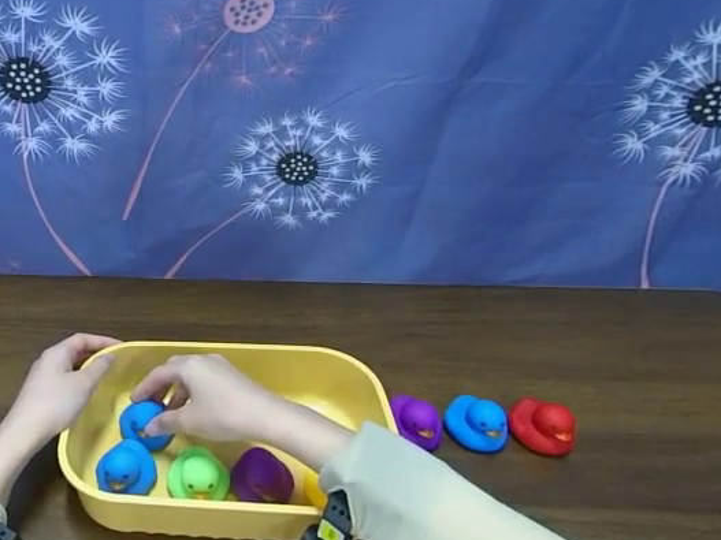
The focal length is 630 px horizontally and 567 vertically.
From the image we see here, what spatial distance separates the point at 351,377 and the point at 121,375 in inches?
7.72

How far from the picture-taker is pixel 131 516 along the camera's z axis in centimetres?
44.4

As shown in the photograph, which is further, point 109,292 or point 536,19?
point 109,292

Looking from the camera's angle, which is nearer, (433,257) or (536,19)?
(536,19)

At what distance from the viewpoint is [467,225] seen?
2.405 ft

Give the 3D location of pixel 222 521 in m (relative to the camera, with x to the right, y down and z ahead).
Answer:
(-0.095, 0.194, 0.455)

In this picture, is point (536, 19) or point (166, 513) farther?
point (536, 19)

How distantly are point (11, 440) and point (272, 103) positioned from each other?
0.384 metres

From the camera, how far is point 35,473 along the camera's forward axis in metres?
0.477

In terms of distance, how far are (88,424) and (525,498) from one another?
348mm

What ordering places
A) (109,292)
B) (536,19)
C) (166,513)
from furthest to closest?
1. (109,292)
2. (536,19)
3. (166,513)

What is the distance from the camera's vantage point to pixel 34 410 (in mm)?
426

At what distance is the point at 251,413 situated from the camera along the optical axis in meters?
0.434

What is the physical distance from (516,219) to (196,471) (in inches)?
17.43

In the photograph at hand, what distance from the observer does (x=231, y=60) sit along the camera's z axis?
1.767 ft

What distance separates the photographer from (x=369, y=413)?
21.61 inches

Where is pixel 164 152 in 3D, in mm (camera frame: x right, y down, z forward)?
(-183, -126, 592)

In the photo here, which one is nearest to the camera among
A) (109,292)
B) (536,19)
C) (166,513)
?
(166,513)

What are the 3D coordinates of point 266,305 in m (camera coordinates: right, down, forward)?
(-0.102, 0.046, 0.727)

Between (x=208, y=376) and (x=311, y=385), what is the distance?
5.55 inches

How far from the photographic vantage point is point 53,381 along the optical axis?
0.452 meters

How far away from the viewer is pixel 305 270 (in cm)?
75.1

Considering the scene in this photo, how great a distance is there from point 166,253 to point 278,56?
280 millimetres
